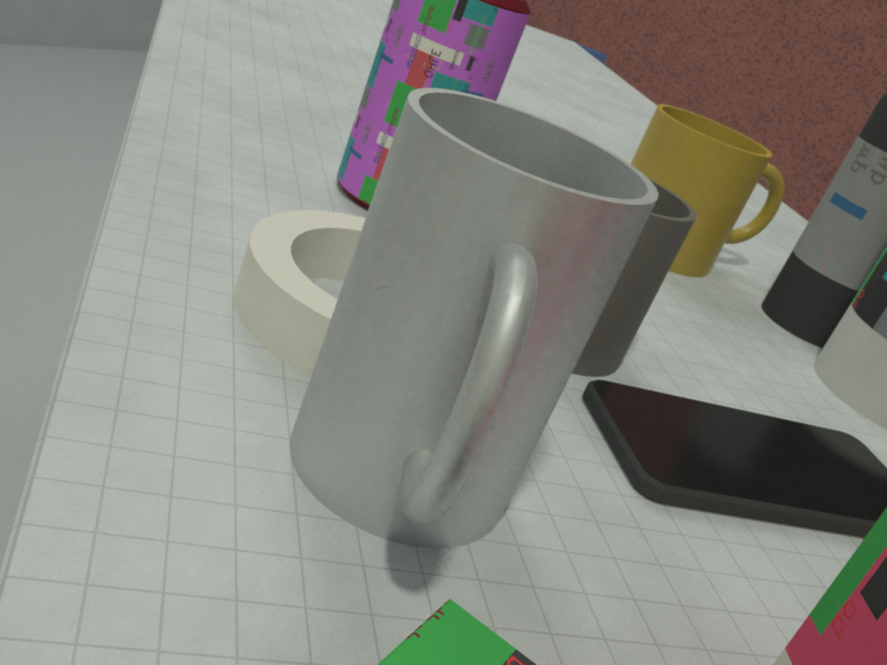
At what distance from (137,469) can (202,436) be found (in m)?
0.026

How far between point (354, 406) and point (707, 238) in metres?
0.377

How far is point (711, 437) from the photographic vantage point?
14.56 inches

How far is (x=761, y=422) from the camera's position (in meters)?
0.401

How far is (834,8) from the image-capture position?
2.782 meters

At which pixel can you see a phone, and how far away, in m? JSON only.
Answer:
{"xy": [739, 460], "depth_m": 0.361}

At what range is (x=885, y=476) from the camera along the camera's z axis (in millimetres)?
397

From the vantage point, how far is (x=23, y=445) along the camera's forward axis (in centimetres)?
139.2

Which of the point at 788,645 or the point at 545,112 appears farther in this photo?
the point at 545,112

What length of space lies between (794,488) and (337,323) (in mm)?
205

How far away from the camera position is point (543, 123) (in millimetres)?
272

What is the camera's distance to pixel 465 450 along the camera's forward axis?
20.1 centimetres

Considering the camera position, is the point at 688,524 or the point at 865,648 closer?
the point at 865,648

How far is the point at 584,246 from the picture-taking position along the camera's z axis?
0.222 m

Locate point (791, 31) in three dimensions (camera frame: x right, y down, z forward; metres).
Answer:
(1.080, -0.935, 2.856)

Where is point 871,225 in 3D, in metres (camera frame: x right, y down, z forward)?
(0.240, -0.060, 0.516)

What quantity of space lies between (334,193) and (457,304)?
272mm

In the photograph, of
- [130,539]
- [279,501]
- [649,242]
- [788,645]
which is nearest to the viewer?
[788,645]
